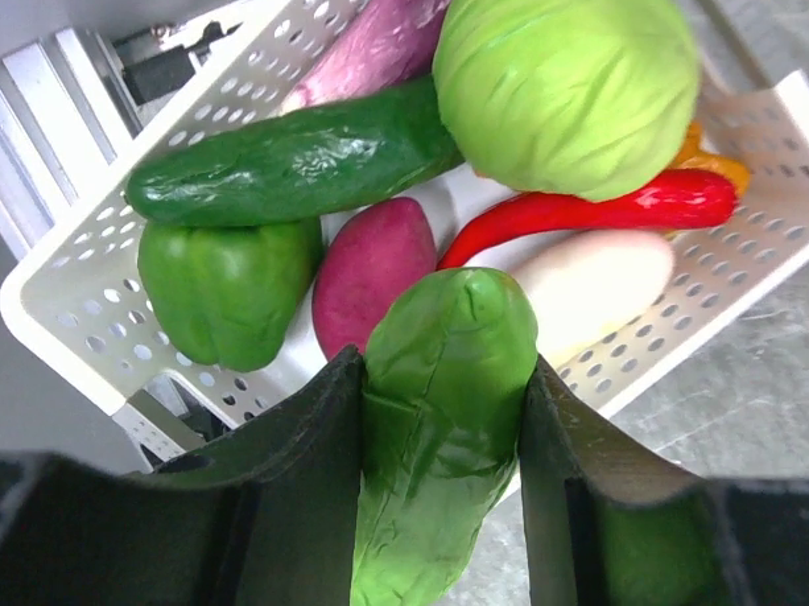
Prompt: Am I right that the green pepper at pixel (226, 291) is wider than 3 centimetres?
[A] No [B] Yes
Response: B

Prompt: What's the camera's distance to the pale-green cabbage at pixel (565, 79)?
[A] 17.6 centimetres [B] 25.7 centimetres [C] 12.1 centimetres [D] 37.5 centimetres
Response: A

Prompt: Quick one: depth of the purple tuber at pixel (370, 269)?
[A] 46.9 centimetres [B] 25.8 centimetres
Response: B

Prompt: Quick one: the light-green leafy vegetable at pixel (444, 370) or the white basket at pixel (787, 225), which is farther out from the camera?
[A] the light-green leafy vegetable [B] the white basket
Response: B

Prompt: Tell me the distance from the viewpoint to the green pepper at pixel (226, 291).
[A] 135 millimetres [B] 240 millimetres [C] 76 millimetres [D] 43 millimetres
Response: B

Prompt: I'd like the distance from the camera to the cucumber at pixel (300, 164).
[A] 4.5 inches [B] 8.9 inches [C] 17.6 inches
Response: B

